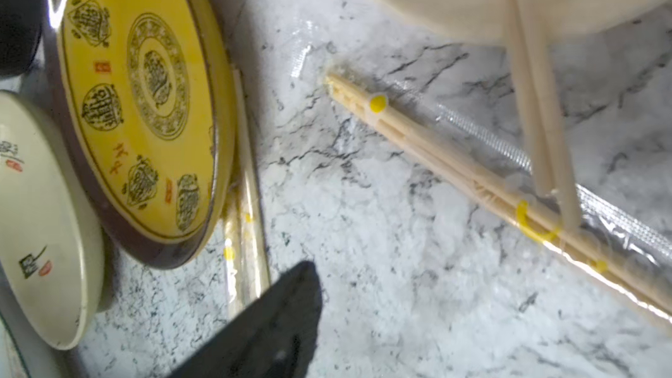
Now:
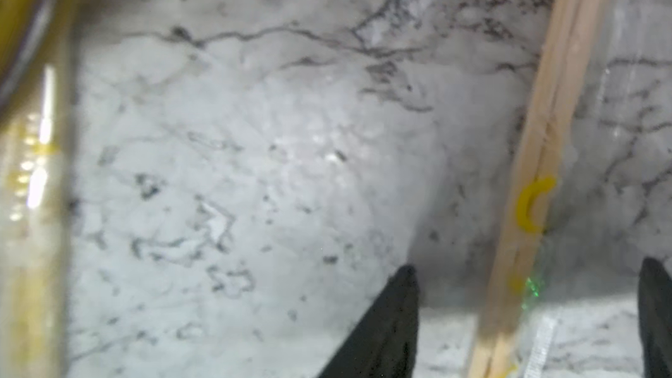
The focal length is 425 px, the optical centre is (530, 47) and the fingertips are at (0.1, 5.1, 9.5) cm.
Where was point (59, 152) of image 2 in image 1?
[258, 221]
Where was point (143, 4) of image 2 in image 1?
[271, 149]
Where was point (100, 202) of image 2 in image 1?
[274, 247]
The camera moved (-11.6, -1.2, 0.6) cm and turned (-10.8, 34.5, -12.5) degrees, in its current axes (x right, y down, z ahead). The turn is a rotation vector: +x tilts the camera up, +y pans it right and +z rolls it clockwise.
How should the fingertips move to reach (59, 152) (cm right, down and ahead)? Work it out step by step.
Match in image 1: (258, 221)
Lens distortion: small
Without the rotation = (258, 221) rotated by (10.8, -34.5, 12.5) degrees = (-487, 100)
Parallax in x = -487 - 59 = -546 px
Pixels from centre = -487 - 530 = -1017 px
Depth = (focal length * move right - pixels from centre * move ahead) / parallax = (425 * (-11.6) - (-1017) * 0.6) / (-546) = (-4930 - (-610.2)) / (-546) = -4319.8 / (-546) = 7.9 cm
Right of the camera ≈ -8.8 cm
Down from the camera ≈ 1.8 cm
From the fingertips = (right, down, depth) - fingertips = (-8.8, 1.8, 7.9) - (0.1, 5.1, 9.5) = (-8.9, -3.3, -1.6) cm
Between the fingers? no
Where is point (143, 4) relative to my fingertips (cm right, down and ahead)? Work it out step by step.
Match in image 1: (271, 149)
Lens distortion: small
Without the rotation = (271, 149) rotated by (10.8, -34.5, 12.5) degrees = (-429, -39)
Parallax in x = -429 - 143 = -572 px
Pixels from centre = -429 - 530 = -959 px
Depth = (focal length * move right - pixels from centre * move ahead) / parallax = (425 * (-11.6) - (-959) * 0.6) / (-572) = (-4930 - (-575.4)) / (-572) = -4354.6 / (-572) = 7.6 cm
Right of the camera = (x - centre x) * depth / focal length = (143 - 530) * 7.6 / 425 = -6.9 cm
Down from the camera = (y - centre y) * depth / focal length = (4 - 47) * 7.6 / 425 = -0.8 cm
From the fingertips = (right, down, depth) - fingertips = (-6.9, -0.8, 7.6) - (0.1, 5.1, 9.5) = (-7.0, -5.9, -1.9) cm
Between the fingers? no
